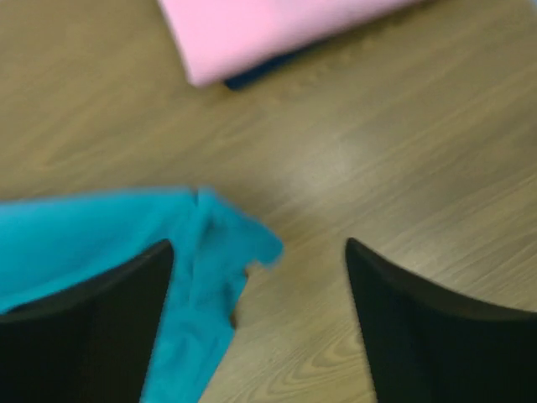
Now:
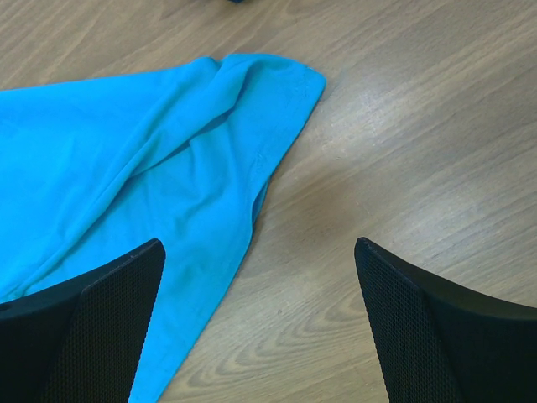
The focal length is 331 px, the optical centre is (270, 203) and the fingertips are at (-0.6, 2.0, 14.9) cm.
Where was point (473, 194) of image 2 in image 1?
[433, 249]
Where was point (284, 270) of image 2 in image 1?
[273, 321]
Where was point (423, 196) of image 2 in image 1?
[392, 252]
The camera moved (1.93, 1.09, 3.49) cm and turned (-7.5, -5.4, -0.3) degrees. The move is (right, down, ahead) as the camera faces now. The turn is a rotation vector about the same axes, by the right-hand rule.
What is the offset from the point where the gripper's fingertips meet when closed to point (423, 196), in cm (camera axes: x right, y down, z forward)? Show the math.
Match in image 1: (392, 252)
Lens distortion: small
Without the rotation = (392, 252) rotated by (7.5, 5.4, 0.3) degrees = (427, 210)
Parallax in y = 210 - 196 = 14 px
Pixels from centre = 210 - 203 = 7 px
Depth = (focal length × move down - pixels from centre × move ahead) / parallax = (331 × 1.09 - 7 × 3.49) / 14 = (360.79 - 24.43) / 14 = 336.36 / 14 = 24.0 cm
Right of the camera = (x - centre x) × depth / focal length = (423 - 270) × 24.0 / 331 = 11.1 cm
Down from the camera = (y - centre y) × depth / focal length = (196 - 203) × 24.0 / 331 = -0.5 cm
Offset = (right, down, depth) - fingertips = (11.1, -0.5, 24.0) - (-0.6, 2.0, 14.9) = (11.7, -2.5, 9.1) cm
Between the fingers? no
